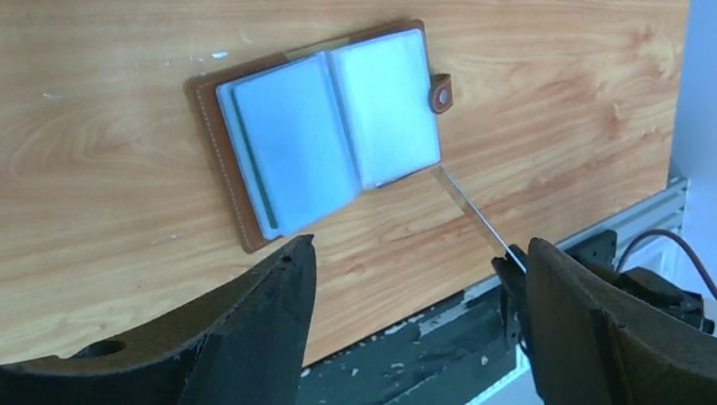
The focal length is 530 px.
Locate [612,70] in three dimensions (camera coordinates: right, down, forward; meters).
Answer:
(0.265, -0.137, 0.522)

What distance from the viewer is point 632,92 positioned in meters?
0.557

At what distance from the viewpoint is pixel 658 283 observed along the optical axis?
45.2 cm

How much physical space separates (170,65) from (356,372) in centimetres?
25.2

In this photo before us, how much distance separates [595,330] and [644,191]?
0.635m

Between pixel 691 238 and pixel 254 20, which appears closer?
pixel 254 20

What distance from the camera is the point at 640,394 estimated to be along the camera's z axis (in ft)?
0.226

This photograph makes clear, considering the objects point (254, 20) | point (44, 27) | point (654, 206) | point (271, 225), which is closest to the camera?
point (44, 27)

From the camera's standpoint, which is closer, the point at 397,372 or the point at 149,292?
the point at 149,292

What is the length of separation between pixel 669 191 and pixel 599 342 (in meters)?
0.703

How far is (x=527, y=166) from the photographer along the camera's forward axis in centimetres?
47.3

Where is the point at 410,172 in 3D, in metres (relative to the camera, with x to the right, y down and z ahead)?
(0.037, -0.020, 0.364)

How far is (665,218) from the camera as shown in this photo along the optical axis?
26.99 inches

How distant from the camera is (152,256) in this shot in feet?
0.975

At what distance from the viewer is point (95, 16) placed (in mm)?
253

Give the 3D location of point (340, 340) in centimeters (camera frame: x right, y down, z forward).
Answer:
(-1.2, 9.9, 39.2)

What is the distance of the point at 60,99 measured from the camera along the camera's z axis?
0.834ft

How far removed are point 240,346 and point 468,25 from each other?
349 mm

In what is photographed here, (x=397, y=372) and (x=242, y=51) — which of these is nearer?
(x=242, y=51)

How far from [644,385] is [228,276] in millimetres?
283

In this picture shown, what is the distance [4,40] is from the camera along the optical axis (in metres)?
0.237

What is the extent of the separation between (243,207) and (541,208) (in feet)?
1.012

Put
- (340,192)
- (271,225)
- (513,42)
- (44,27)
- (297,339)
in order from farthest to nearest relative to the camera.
(513,42), (340,192), (271,225), (44,27), (297,339)
